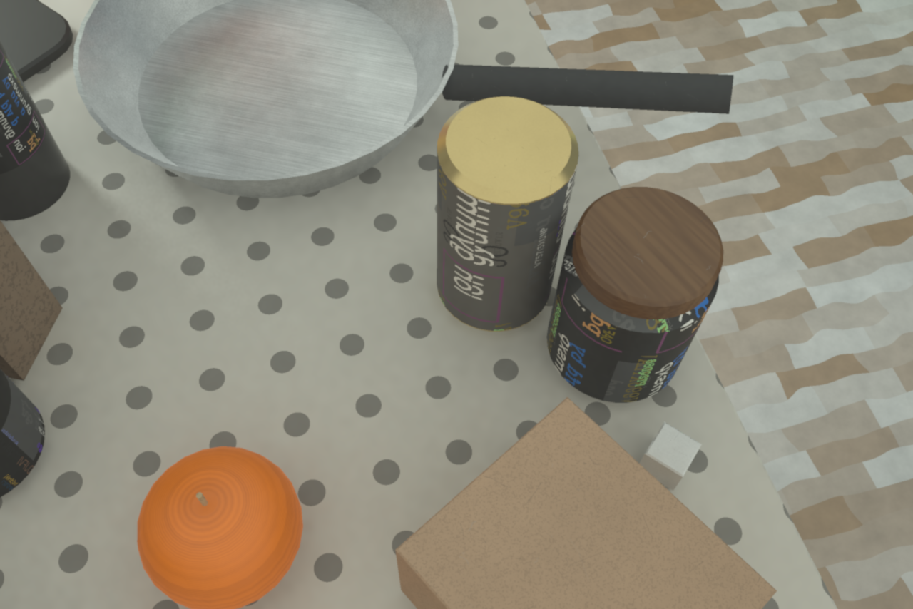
From the camera's viewpoint, the closer of the pan at (311, 85) and the block at (670, 456) is the block.
As the crow flies, the block at (670, 456) to the can at (501, 210) is 15.0 cm.
From where the picture was taken, pixel (517, 71) is about 51.6 cm away.
